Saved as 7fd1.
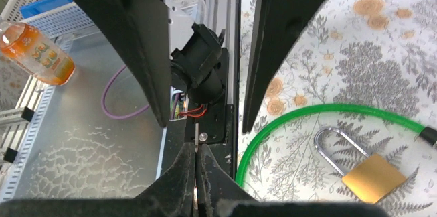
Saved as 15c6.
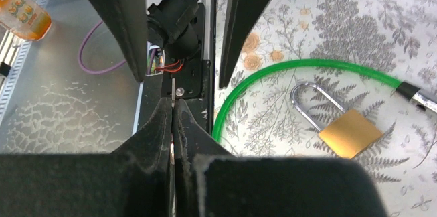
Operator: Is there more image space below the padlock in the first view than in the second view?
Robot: no
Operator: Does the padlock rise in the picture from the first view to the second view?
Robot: yes
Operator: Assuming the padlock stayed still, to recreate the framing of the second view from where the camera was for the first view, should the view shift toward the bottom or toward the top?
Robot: toward the bottom
